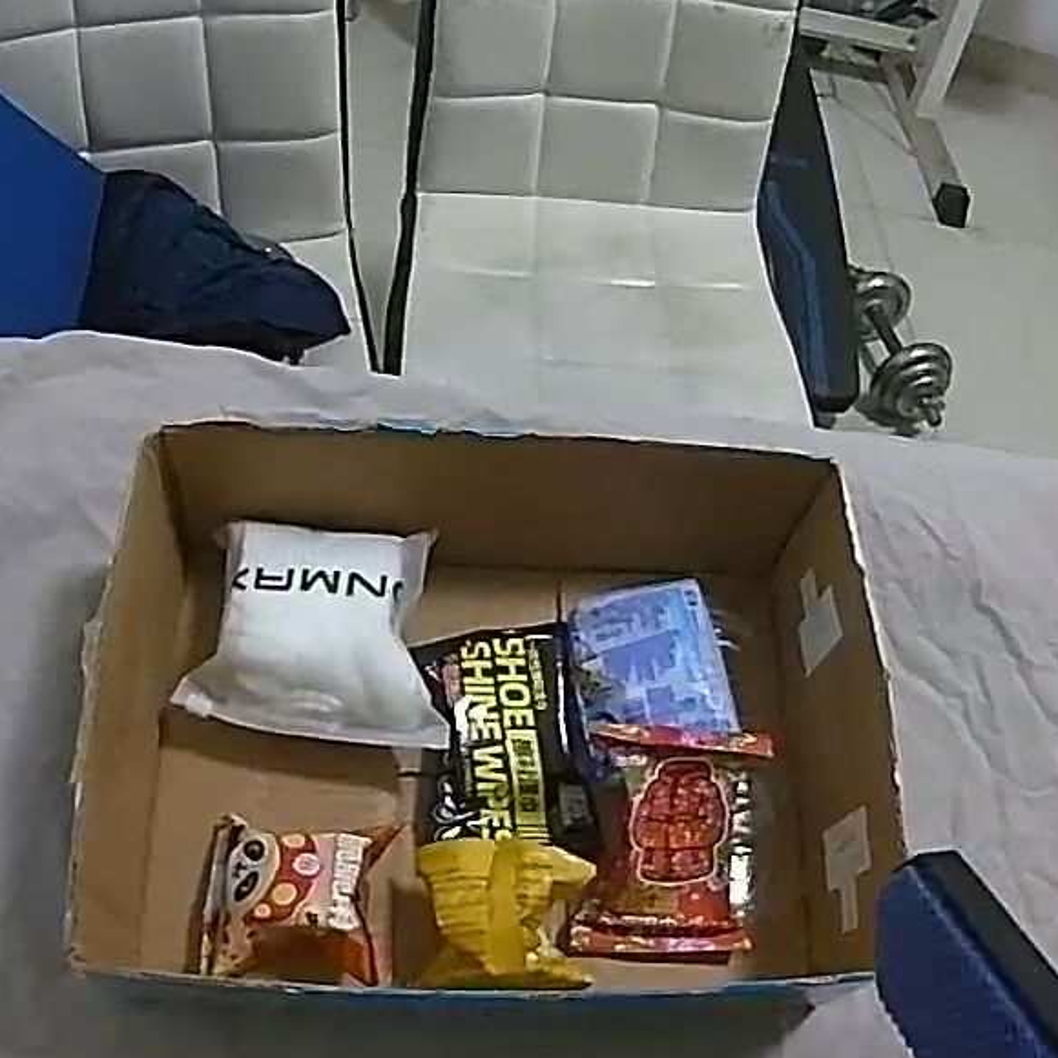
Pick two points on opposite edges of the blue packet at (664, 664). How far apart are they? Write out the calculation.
Real size ≈ 7.6 cm
Endpoints: (574, 681), (723, 654)
Apparent size = √((723 - 574)² + (681 - 654)²) = 151 px
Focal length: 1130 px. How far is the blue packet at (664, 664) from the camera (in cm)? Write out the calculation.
Depth = focal length · real size / apparent size = 1130 · 7.6 / 151 = 56.9 cm
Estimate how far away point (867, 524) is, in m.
0.628
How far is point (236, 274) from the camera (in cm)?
106.3
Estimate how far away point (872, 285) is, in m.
1.649
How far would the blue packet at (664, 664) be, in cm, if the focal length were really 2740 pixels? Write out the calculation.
Depth = focal length · real size / apparent size = 2740 · 7.6 / 151 = 137.9 cm
